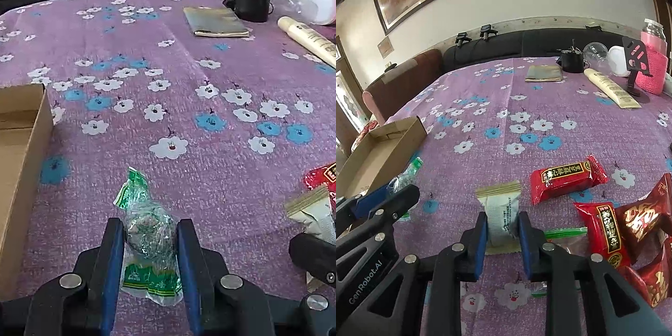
| camera-to-purple flowered cloth near [199, 55] distance (centimetres) | 30.4 |
| camera-to-spot at [151, 12] distance (centimetres) | 41.2 |
| camera-to-cream tube near [319, 46] distance (centimetres) | 31.0 |
| camera-to-spot at [29, 226] distance (centimetres) | 16.0 |
